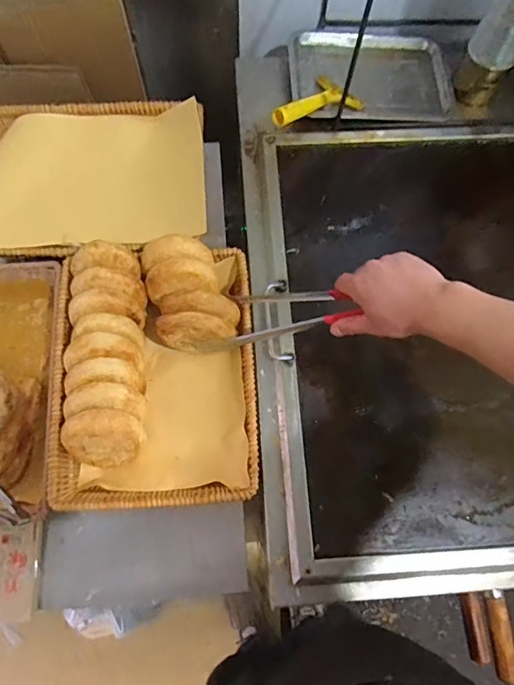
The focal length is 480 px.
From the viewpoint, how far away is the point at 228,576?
0.674 metres

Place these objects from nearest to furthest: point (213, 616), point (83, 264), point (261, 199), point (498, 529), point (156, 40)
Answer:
point (498, 529)
point (83, 264)
point (261, 199)
point (156, 40)
point (213, 616)

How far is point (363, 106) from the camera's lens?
2.758 feet

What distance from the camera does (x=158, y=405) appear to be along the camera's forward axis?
748 mm

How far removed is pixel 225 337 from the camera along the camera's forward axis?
69.9 centimetres

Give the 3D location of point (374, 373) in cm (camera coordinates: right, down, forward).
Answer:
(17.4, 4.6, 71.1)

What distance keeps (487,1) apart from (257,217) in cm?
48.2

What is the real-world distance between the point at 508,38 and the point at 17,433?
0.964 metres

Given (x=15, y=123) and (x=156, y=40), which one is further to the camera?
(x=156, y=40)

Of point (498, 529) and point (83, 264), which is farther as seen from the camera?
point (83, 264)

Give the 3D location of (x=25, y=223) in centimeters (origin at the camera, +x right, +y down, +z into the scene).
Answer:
(-37.8, -19.4, 78.0)

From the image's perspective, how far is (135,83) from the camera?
97.5 cm

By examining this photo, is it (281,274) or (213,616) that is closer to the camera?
(281,274)

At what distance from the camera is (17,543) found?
0.675m

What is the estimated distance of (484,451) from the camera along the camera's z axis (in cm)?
68.6

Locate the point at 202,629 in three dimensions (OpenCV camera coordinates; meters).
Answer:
(-0.151, 0.787, 1.313)

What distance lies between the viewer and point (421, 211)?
83.5cm

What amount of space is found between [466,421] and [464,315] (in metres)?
0.289

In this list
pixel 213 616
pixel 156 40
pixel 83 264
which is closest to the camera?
pixel 83 264

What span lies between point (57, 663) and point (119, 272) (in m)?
1.142

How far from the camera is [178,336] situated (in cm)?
69.7

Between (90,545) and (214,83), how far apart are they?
2.999 ft

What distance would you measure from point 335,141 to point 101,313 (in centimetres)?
48.5
